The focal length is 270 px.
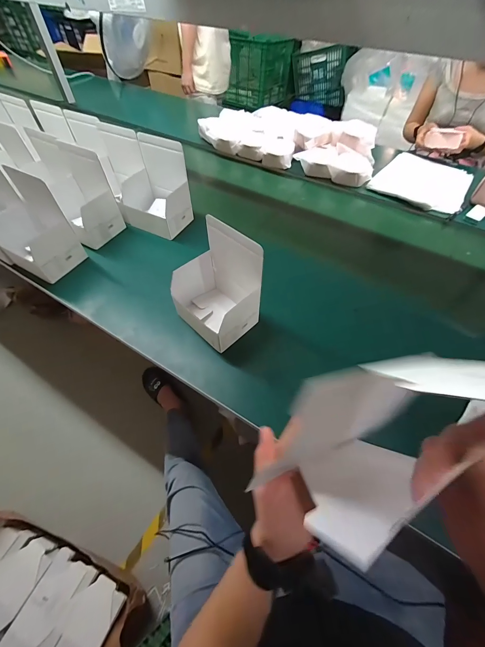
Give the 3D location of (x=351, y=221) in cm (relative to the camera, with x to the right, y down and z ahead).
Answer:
(40.7, -38.2, 101.4)

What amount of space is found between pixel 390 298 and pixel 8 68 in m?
2.630

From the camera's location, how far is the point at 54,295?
64.0 cm

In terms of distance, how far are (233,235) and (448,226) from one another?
0.784 m

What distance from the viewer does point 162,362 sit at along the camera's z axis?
557 millimetres

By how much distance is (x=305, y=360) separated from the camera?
21.21 inches

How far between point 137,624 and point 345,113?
9.803ft

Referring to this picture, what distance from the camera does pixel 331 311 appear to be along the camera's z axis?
0.801 m

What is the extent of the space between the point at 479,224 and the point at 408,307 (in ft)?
1.362

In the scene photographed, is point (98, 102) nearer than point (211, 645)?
No

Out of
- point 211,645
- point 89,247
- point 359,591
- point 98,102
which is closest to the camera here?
point 211,645

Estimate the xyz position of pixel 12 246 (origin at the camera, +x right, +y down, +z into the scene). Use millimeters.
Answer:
(-556, -185, 657)

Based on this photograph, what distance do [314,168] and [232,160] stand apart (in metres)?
0.346

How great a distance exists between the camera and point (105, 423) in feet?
5.047

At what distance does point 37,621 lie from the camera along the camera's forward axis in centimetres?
79.1

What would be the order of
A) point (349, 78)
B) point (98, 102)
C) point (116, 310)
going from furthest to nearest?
point (349, 78)
point (98, 102)
point (116, 310)

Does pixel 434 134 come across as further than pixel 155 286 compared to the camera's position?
Yes

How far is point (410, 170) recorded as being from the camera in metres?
1.074

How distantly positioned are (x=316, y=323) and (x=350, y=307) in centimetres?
10.9

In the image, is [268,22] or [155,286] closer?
[268,22]

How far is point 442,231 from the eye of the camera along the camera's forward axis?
0.878 metres

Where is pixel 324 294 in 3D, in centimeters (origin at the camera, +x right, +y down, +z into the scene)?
(24.3, -8.5, 80.8)

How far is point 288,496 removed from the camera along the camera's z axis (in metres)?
0.293
